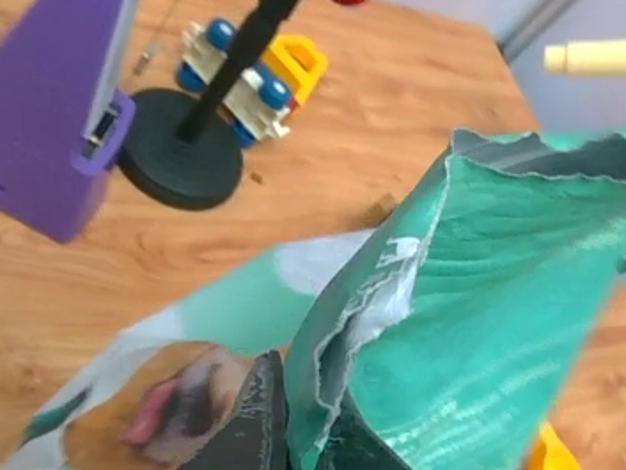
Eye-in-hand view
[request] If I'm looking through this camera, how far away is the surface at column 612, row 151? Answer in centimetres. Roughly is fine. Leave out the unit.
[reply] 14
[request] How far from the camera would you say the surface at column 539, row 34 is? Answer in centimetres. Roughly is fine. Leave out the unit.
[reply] 105
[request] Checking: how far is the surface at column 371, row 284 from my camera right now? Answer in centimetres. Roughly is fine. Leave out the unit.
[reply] 12
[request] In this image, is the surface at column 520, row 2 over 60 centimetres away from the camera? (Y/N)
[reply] Y
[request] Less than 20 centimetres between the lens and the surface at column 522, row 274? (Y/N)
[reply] Y
